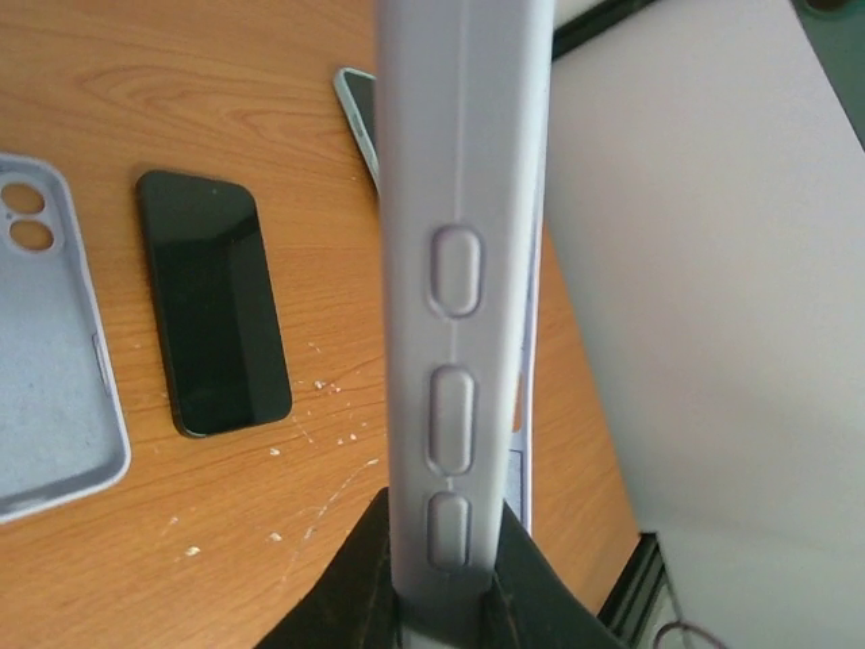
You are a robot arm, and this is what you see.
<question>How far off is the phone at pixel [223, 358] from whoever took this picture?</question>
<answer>29.0 cm</answer>
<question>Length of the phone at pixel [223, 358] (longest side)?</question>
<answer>14.6 cm</answer>
